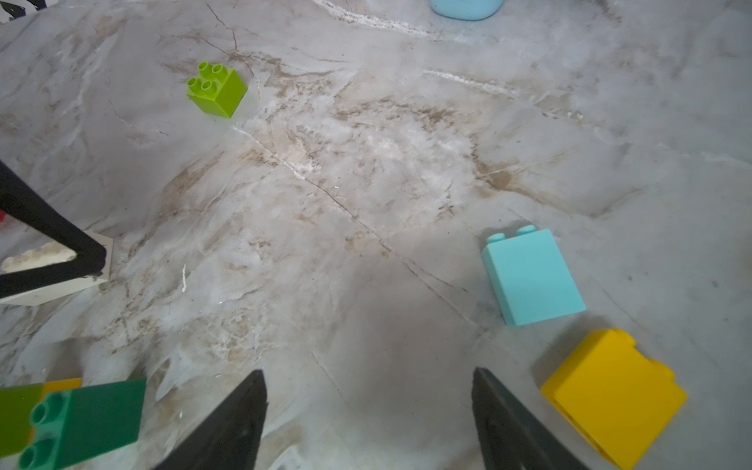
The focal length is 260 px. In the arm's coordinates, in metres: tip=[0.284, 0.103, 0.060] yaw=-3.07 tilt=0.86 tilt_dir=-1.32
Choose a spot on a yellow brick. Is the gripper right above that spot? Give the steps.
Yellow brick: at (614, 396)
Spot straight below the gripper: (390, 372)
Gap right in the image: about 0.094 m
Gap up in the image: about -0.006 m
Image right, in the arm's axes = (cos(yaw), sin(yaw)) = (cos(-3.07), sin(-3.07)) = (-0.997, -0.072)
Image up, in the arm's axes = (-sin(yaw), cos(yaw)) = (0.072, -0.997)
Move = gap right * image right + gap up * image up = 0.094 * (-0.997, -0.072) + (-0.006) * (0.072, -0.997) = (-0.094, -0.001) m
Target = tip + move = (0.284, 0.103) + (-0.094, -0.001) = (0.190, 0.102) m
Distance to move = sqrt((-0.094)^2 + (-0.001)^2) = 0.094 m
Lined up (within 0.02 m)? 0.094 >= 0.02, so no
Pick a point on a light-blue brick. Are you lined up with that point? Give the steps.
Light-blue brick: at (531, 277)
Spot straight below the gripper: (390, 372)
Gap right in the image: about 0.071 m
Gap up in the image: about 0.041 m
Image right, in the arm's axes = (cos(yaw), sin(yaw)) = (cos(-3.07), sin(-3.07)) = (-0.997, -0.072)
Image up, in the arm's axes = (-sin(yaw), cos(yaw)) = (0.072, -0.997)
Move = gap right * image right + gap up * image up = 0.071 * (-0.997, -0.072) + 0.041 * (0.072, -0.997) = (-0.068, -0.046) m
Target = tip + move = (0.284, 0.103) + (-0.068, -0.046) = (0.216, 0.057) m
Distance to move = sqrt((-0.068)^2 + (-0.046)^2) = 0.082 m
Lined up (within 0.02 m)? 0.082 >= 0.02, so no
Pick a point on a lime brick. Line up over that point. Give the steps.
Lime brick: at (217, 87)
Spot straight below the gripper: (390, 372)
Gap right in the image: about -0.131 m
Gap up in the image: about 0.190 m
Image right, in the arm's axes = (cos(yaw), sin(yaw)) = (cos(-3.07), sin(-3.07)) = (-0.997, -0.072)
Image up, in the arm's axes = (-sin(yaw), cos(yaw)) = (0.072, -0.997)
Move = gap right * image right + gap up * image up = -0.131 * (-0.997, -0.072) + 0.190 * (0.072, -0.997) = (0.144, -0.180) m
Target = tip + move = (0.284, 0.103) + (0.144, -0.180) = (0.428, -0.077) m
Distance to move = sqrt(0.144^2 + (-0.180)^2) = 0.231 m
Lined up before the move (within 0.02 m)? 0.231 >= 0.02, so no
